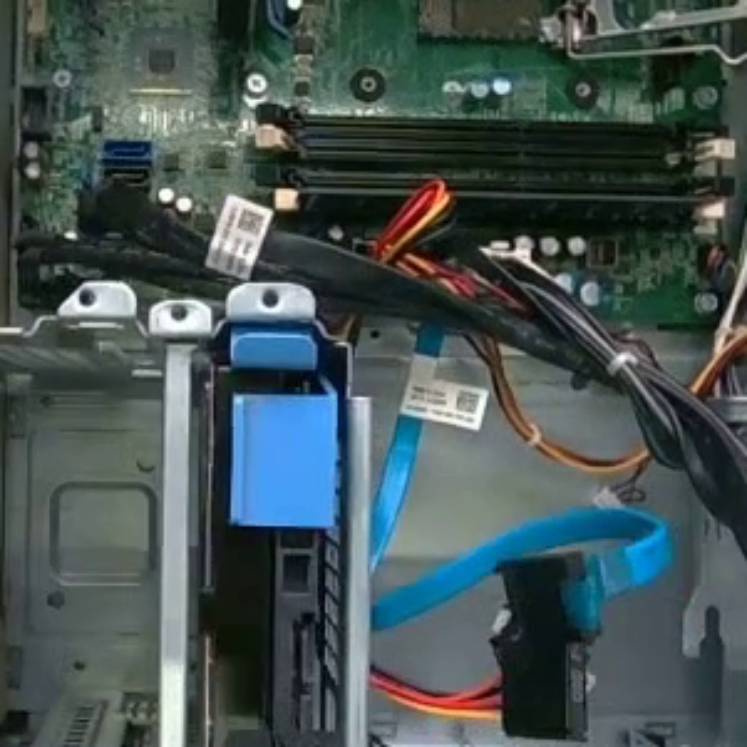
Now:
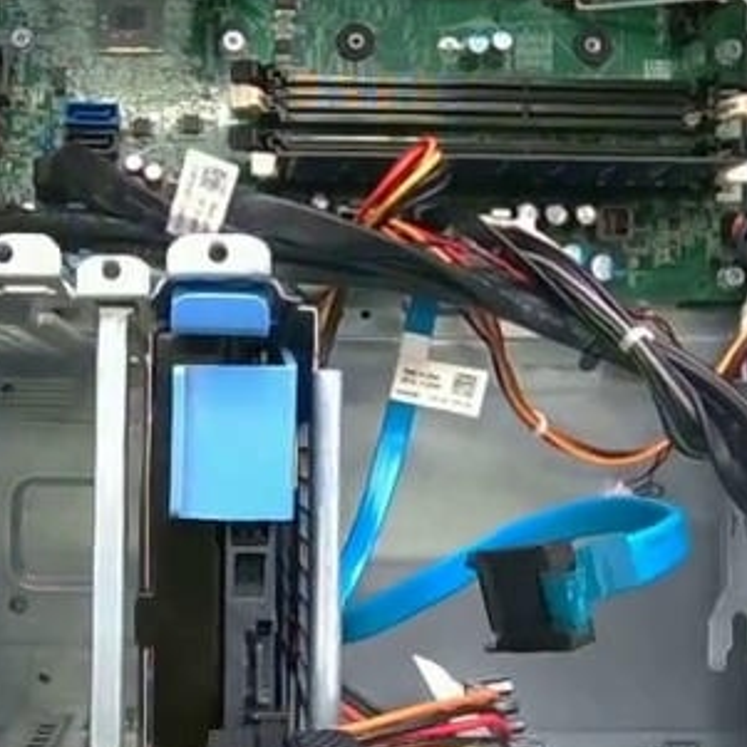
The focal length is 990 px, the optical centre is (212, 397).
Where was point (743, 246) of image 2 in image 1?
[717, 276]
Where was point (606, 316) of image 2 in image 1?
[595, 342]
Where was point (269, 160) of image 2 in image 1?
[291, 195]
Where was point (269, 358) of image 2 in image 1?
[311, 387]
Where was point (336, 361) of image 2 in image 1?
[348, 376]
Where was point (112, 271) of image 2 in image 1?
[180, 314]
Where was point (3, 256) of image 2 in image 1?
[87, 301]
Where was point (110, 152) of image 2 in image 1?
[144, 186]
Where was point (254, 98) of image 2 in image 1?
[278, 138]
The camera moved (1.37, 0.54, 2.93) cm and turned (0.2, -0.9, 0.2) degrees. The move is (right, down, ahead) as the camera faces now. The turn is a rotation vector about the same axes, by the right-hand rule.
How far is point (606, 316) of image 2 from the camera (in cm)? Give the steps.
Match in image 1: (595, 342)
Lens distortion: small
Without the rotation = (595, 342) rotated by (-0.2, 0.9, -0.2) degrees = (613, 344)
Parallax in y = 344 - 316 = 28 px
Pixels from centre = 344 - 397 = -53 px
Depth = (focal length * move down - pixels from centre * move ahead) / parallax = (990 * 0.54 - (-53) * 2.93) / 28 = (534.6 - (-155.29)) / 28 = 689.89 / 28 = 24.6 cm
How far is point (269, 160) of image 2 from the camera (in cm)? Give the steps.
Match in image 1: (291, 195)
Lens distortion: small
Without the rotation = (291, 195) rotated by (-0.2, 0.9, -0.2) degrees = (306, 198)
Parallax in y = 198 - 160 = 38 px
Pixels from centre = 198 - 397 = -199 px
Depth = (focal length * move down - pixels from centre * move ahead) / parallax = (990 * 0.54 - (-199) * 2.93) / 38 = (534.6 - (-583.07)) / 38 = 1117.67 / 38 = 29.4 cm
